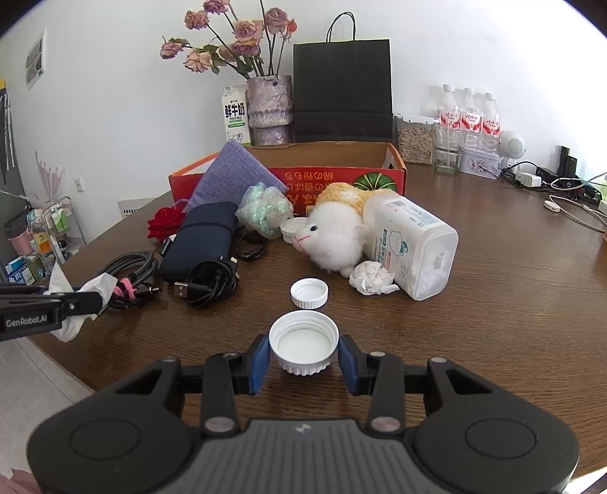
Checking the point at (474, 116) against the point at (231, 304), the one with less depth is the point at (231, 304).
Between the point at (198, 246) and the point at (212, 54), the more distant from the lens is the point at (212, 54).
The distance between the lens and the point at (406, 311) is 0.21 meters.
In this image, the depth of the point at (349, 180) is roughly 0.32 meters.
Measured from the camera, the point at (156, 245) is 0.34 meters away.
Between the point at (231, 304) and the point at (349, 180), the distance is 0.20 meters.
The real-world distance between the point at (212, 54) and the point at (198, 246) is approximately 0.66 meters.
